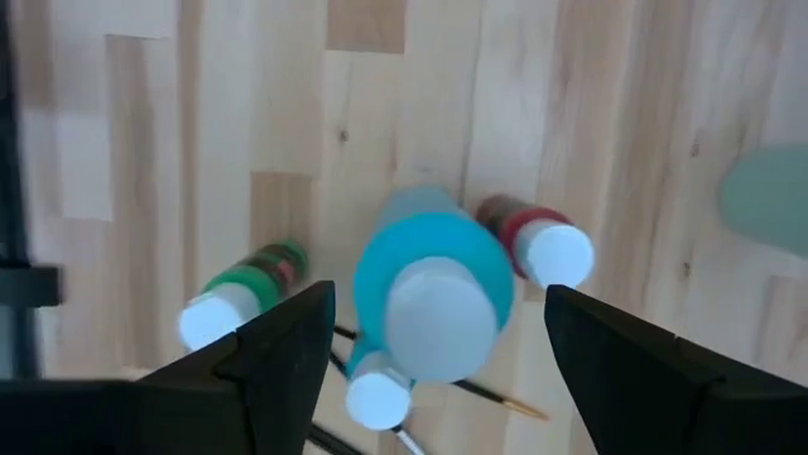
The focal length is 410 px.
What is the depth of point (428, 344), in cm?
10.0
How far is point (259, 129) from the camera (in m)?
0.249
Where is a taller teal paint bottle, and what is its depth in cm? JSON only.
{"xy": [433, 279], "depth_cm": 9.8}
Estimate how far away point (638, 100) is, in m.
0.244
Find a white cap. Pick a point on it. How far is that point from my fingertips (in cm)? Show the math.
Where the fingertips would meet: at (444, 299), depth ≈ 10.9 cm
White cap: at (442, 329), depth ≈ 9.9 cm
Ahead = object depth - fingertip depth = 9.9 - 10.9 = -1.0 cm
Right of the fingertips ≈ -0.2 cm
Down from the fingertips ≈ 0.6 cm
Total distance = sqrt(ahead^2 + right^2 + down^2) = sqrt((-1.0)^2 + (-0.2)^2 + 0.6^2) = 1.2 cm
